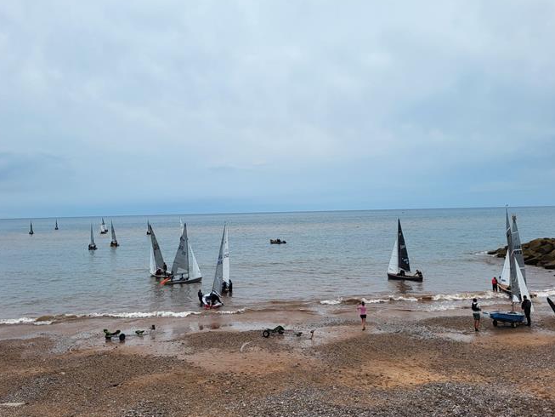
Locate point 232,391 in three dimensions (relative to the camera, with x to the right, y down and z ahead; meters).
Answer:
(-1.40, 5.62, 13.43)

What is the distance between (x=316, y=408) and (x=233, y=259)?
4942cm

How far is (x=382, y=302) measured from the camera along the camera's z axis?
3022 centimetres

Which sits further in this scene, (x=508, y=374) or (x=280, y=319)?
(x=280, y=319)

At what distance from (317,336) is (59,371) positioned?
432 inches

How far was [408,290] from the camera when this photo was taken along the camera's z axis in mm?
34651

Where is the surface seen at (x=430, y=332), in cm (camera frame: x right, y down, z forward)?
(726, 589, 2090)

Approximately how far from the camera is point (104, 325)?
24.5 meters

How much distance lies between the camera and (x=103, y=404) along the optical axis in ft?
41.6

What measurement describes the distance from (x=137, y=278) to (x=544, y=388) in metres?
37.0

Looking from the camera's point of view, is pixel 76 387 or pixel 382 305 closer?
pixel 76 387

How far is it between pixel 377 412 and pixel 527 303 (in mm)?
14387

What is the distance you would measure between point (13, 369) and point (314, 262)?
3918 centimetres

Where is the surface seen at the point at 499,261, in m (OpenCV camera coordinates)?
(26.52, 6.37, 52.54)

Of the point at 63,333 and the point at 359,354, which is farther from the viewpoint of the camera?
the point at 63,333

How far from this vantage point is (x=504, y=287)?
32356 mm

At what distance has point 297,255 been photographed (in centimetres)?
6205

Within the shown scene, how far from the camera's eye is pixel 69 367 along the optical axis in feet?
54.5

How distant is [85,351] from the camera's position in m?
19.1

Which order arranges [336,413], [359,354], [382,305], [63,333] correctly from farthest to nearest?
[382,305] → [63,333] → [359,354] → [336,413]

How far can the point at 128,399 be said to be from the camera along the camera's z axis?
13.0 metres

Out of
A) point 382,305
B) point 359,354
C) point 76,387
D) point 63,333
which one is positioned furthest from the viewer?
point 382,305

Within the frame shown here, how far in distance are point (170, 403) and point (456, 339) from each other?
1300cm
